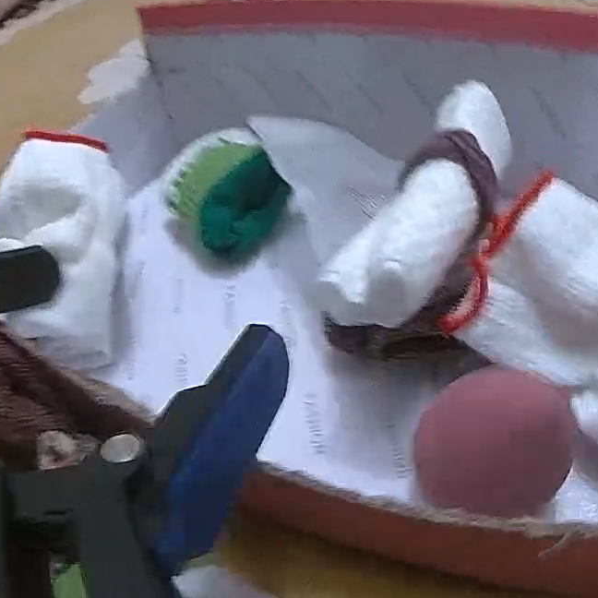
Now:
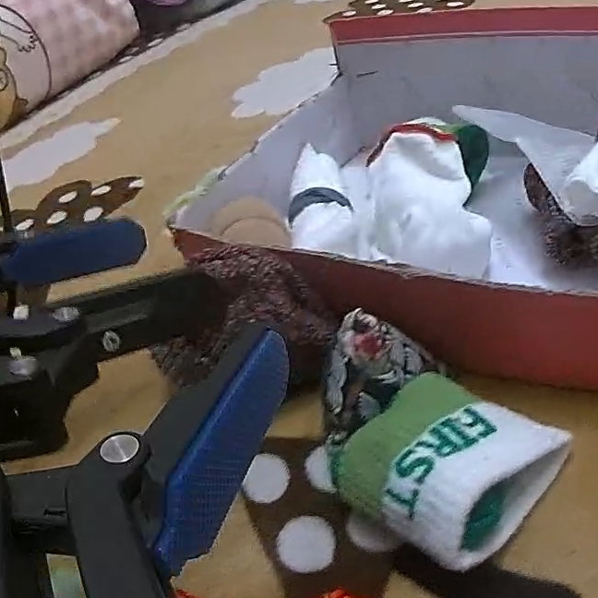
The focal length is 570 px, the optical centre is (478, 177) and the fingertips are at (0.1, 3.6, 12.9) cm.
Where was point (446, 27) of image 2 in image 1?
[262, 19]
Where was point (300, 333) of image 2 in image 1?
[21, 432]
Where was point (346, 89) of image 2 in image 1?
[157, 87]
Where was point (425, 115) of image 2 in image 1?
[234, 126]
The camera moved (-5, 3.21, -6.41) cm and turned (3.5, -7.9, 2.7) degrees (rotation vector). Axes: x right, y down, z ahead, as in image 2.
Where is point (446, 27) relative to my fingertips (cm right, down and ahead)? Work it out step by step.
Match in image 1: (262, 19)
Lens distortion: too large to triangulate
Estimated depth ≈ 31.2 cm
Right of the camera ≈ -1.8 cm
Down from the camera ≈ -8.4 cm
Offset = (right, down, depth) - fingertips = (-1.8, -8.4, 31.2) - (0.1, 3.6, 12.9) = (-1.9, -12.0, 18.3) cm
Between the fingers? no
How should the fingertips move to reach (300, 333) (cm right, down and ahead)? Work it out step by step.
Match in image 1: (21, 432)
Lens distortion: too large to triangulate
Estimated depth ≈ 18.7 cm
Right of the camera ≈ -6.2 cm
Down from the camera ≈ 5.5 cm
Offset = (right, down, depth) - fingertips = (-6.2, 5.5, 18.7) - (0.1, 3.6, 12.9) = (-6.3, 1.9, 5.8) cm
Between the fingers? no
